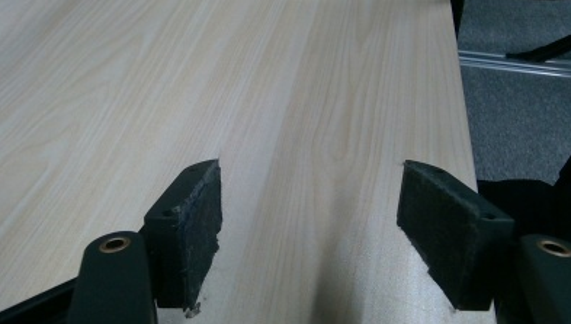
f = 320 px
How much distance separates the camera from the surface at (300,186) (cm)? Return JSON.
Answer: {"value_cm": 16.5}
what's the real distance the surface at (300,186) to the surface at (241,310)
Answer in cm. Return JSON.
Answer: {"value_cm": 6.5}
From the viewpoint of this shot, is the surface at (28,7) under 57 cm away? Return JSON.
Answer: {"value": true}
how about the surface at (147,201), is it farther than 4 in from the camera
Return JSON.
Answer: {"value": true}
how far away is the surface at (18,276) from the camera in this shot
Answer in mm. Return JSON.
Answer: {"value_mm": 142}
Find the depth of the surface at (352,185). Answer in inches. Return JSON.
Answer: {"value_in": 6.5}
